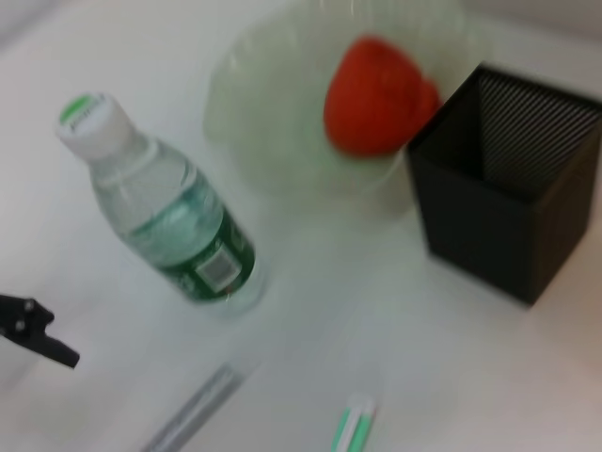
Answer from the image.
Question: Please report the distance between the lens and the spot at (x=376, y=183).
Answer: About 43.1 centimetres.

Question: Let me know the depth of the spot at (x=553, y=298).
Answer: Looks like 34.2 centimetres.

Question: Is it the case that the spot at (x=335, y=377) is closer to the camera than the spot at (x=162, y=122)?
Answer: yes

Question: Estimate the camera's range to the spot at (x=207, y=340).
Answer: It's 39.4 centimetres away.

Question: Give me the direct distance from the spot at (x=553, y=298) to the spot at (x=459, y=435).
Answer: Around 10.0 centimetres.

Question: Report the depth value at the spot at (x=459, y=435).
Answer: Its depth is about 31.2 centimetres.

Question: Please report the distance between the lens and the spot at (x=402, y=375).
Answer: Roughly 34.0 centimetres.

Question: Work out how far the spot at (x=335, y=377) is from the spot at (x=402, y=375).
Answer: approx 4.1 centimetres

